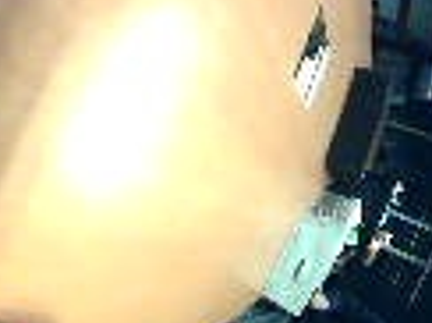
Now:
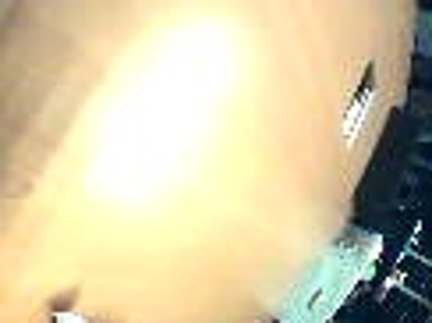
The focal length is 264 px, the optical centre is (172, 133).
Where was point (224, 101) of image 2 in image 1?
[114, 49]
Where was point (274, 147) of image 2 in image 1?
[203, 105]
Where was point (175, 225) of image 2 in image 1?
[84, 201]
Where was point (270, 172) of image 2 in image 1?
[206, 135]
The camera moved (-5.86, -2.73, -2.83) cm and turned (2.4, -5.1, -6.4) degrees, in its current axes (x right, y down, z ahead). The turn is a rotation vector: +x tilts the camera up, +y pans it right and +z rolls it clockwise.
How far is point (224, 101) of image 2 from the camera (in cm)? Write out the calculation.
Match in image 1: (114, 49)
Lens distortion: small
Without the rotation = (114, 49) rotated by (-2.4, 5.1, 6.4) degrees = (148, 58)
Disparity in x = 148 - 224 = -76 px
Pixels from centre = 148 - 172 = -24 px
Depth = (focal length · move right - pixels from centre · move ahead) / disparity = (264 · (-5.86) - (-24) · (-2.83)) / (-76) = (-1547.04 - 67.92) / (-76) = -1614.96 / (-76) = 21.2 cm
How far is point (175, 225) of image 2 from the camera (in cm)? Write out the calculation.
Match in image 1: (84, 201)
Lens distortion: small
Without the rotation = (84, 201) rotated by (-2.4, 5.1, 6.4) degrees = (101, 202)
Disparity in x = 101 - 175 = -74 px
Pixels from centre = 101 - 172 = -71 px
Depth = (focal length · move right - pixels from centre · move ahead) / disparity = (264 · (-5.86) - (-71) · (-2.83)) / (-74) = (-1547.04 - 200.93) / (-74) = -1747.97 / (-74) = 23.6 cm
